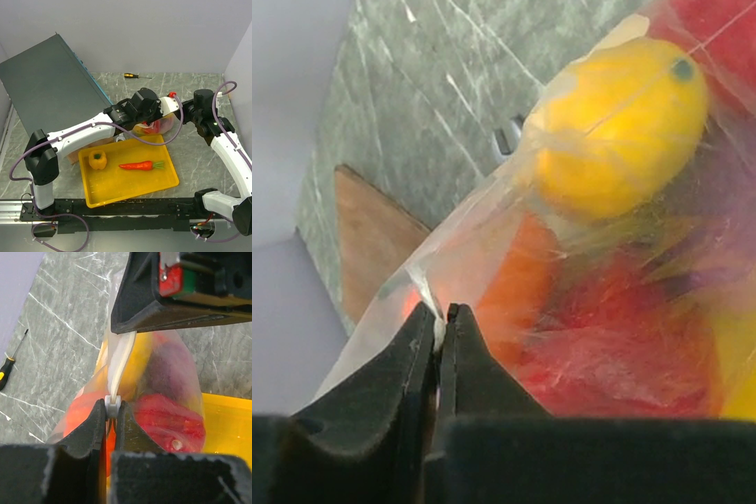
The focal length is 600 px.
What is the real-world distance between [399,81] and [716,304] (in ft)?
1.436

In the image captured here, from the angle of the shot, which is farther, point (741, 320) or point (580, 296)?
point (741, 320)

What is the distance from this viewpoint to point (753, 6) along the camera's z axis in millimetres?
223

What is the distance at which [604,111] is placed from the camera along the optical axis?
0.655ft

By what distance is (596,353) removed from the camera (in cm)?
19.3

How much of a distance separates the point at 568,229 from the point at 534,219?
1.2 centimetres

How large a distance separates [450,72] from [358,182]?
0.234 m

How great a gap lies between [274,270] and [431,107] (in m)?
0.540

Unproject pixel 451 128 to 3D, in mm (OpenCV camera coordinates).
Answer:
(-47, -109, 526)

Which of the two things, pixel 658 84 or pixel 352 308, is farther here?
pixel 352 308

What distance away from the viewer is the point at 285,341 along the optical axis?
91.0cm

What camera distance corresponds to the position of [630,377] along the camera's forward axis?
0.200 meters

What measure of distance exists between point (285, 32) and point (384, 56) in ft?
0.369

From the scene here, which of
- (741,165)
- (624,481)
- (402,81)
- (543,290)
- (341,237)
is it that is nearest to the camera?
(624,481)

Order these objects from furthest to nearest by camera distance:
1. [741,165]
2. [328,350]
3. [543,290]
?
[328,350], [741,165], [543,290]

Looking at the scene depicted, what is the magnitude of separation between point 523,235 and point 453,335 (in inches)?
2.98

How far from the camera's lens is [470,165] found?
0.520m

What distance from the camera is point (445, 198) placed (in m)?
0.567

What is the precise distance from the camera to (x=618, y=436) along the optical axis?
3.3cm

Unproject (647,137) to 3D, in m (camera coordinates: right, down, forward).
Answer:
(0.047, -0.038, 0.200)

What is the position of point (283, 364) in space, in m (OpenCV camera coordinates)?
(-0.335, 0.171, 0.893)

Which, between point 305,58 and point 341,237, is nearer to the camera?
point 305,58

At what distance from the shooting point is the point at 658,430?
0.034 meters
